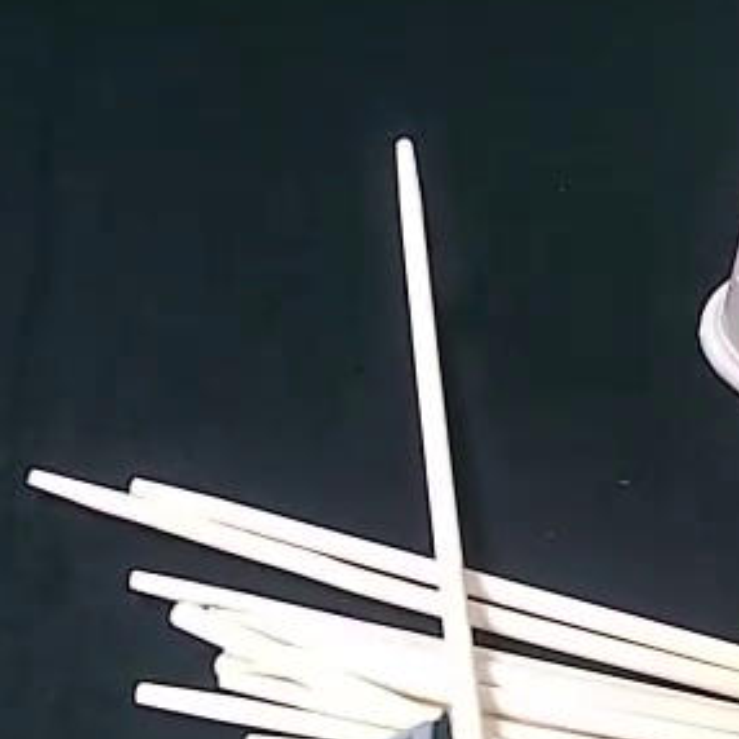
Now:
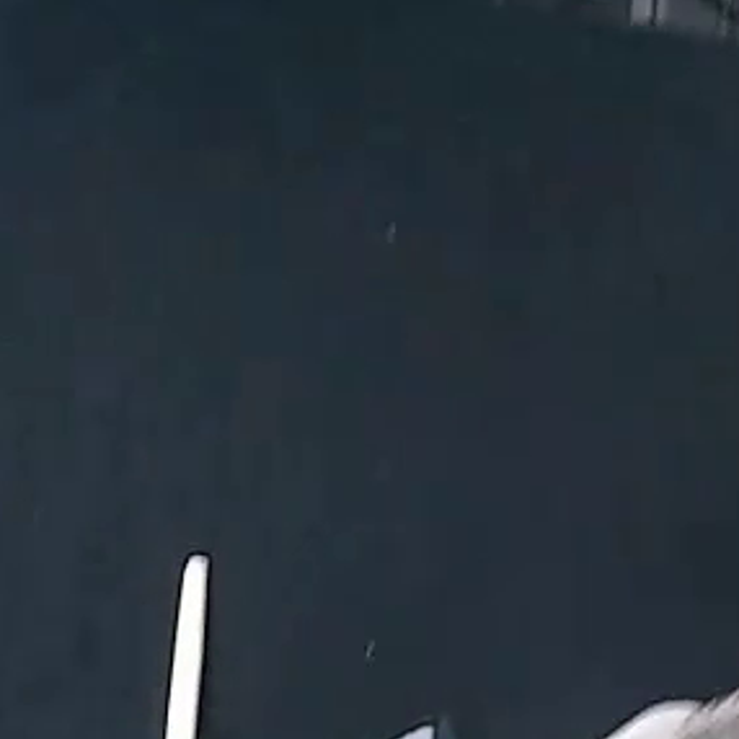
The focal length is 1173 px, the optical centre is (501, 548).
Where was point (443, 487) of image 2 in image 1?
[606, 92]
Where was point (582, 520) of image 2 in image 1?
[733, 103]
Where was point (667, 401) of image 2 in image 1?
out of view
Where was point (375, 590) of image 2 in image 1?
[563, 168]
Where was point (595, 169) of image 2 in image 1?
out of view
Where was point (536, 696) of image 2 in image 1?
[721, 230]
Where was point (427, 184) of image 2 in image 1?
out of view
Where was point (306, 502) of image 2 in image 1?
[492, 113]
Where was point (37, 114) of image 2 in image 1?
out of view
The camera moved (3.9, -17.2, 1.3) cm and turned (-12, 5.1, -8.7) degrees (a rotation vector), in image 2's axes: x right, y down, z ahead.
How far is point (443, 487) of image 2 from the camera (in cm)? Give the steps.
Match in image 1: (606, 92)
Lens distortion: small
Corrected for the turn = (606, 92) rotated by (12, -5.1, 8.7) degrees = (602, -199)
Parallax in y = -199 - 487 = -686 px
Pixels from centre = -199 - 548 = -747 px
Depth = (focal length * move down - pixels from centre * move ahead) / parallax = (1173 * (-17.2) - (-747) * 1.3) / (-686) = (-20175.6 - (-971.1)) / (-686) = -19204.5 / (-686) = 28.0 cm
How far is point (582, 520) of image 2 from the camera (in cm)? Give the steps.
Match in image 1: (733, 103)
Lens distortion: small
Corrected for the turn = (733, 103) rotated by (12, -5.1, 8.7) degrees = (735, -157)
Parallax in y = -157 - 520 = -677 px
Pixels from centre = -157 - 548 = -705 px
Depth = (focal length * move down - pixels from centre * move ahead) / parallax = (1173 * (-17.2) - (-705) * 1.3) / (-677) = (-20175.6 - (-916.5)) / (-677) = -19259.1 / (-677) = 28.4 cm
